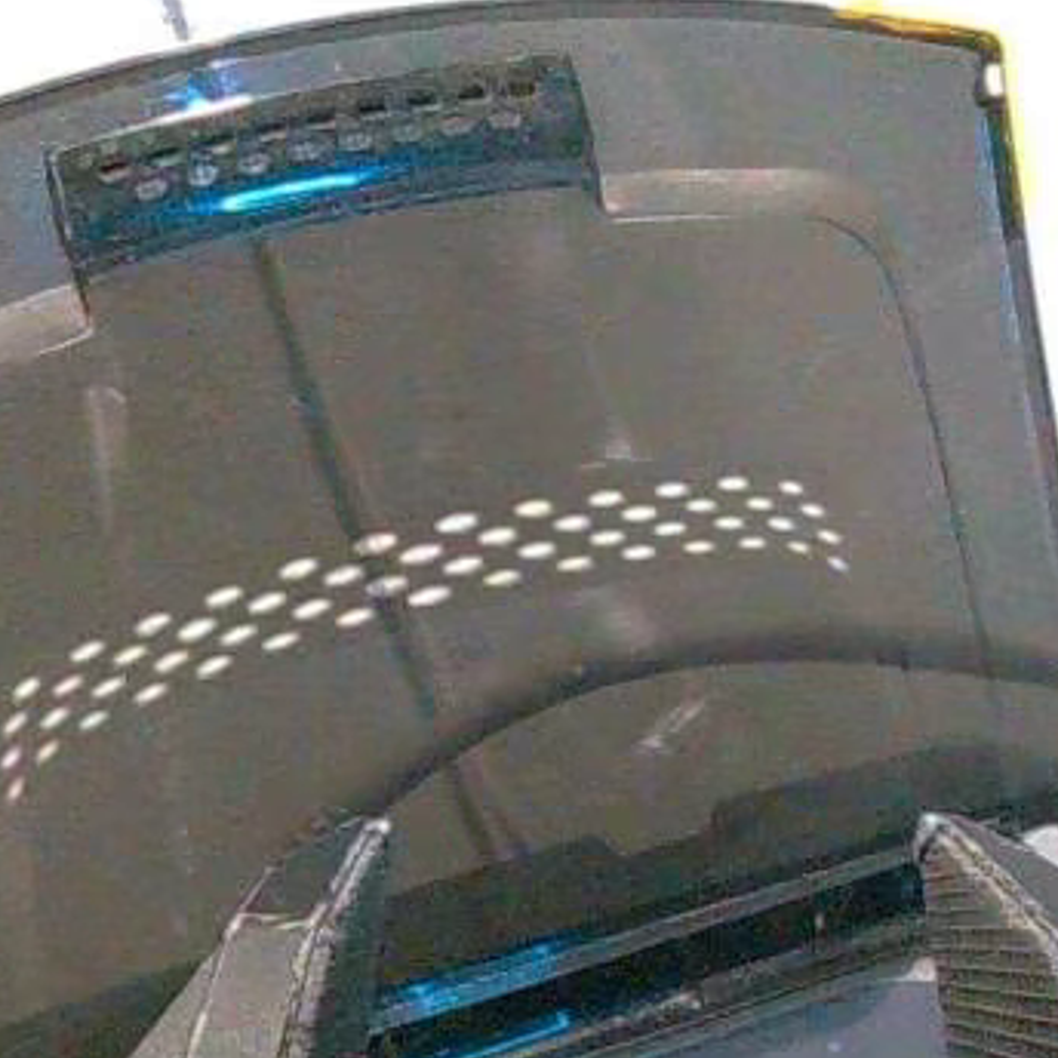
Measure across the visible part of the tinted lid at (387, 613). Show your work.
True size ≈ 27.9 cm
Endpoints: (202, 54), (499, 950)
Size in the image = sqrt((499 - 202)^2 + (950 - 54)^2) = 944 px
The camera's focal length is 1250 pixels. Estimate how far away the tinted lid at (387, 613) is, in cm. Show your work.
Depth = focal length * true size / size in the image = 1250 * 27.9 / 944 = 36.9 cm
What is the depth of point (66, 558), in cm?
35.7
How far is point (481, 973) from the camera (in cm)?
40.6
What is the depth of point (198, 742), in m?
0.37
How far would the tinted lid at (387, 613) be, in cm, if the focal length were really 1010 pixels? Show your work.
Depth = focal length * true size / size in the image = 1010 * 27.9 / 944 = 29.9 cm
